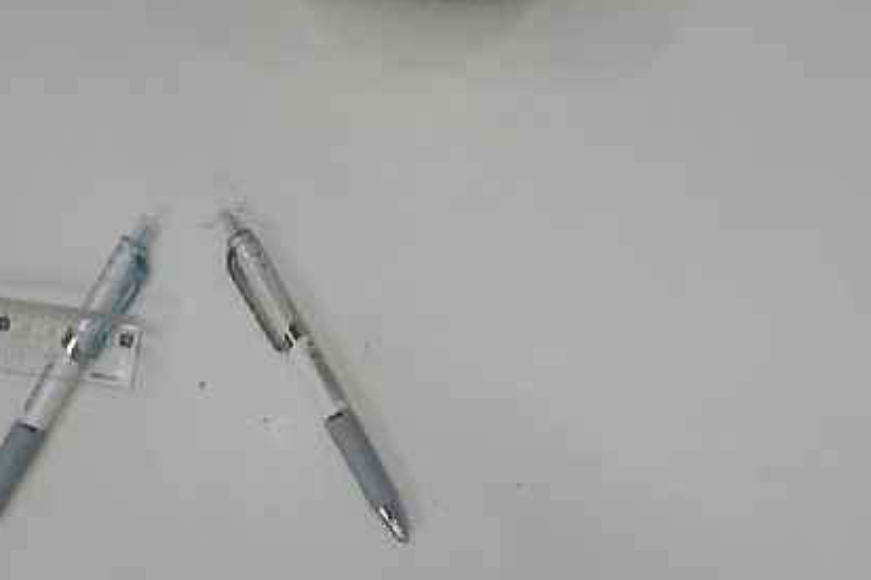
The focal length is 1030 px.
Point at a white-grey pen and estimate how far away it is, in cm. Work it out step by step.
Location: (313, 372)
Edge pixels: (222, 216), (405, 541)
Apparent size = √((405 - 222)² + (541 - 216)²) = 373 px
Physical size ≈ 15.0 cm
Depth = focal length × physical size / apparent size = 1030 × 15.0 / 373 = 41.4 cm
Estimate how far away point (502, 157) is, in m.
0.413
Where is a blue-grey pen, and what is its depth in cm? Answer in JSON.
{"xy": [53, 387], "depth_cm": 41.0}
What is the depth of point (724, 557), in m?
0.388
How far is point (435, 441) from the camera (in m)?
0.403
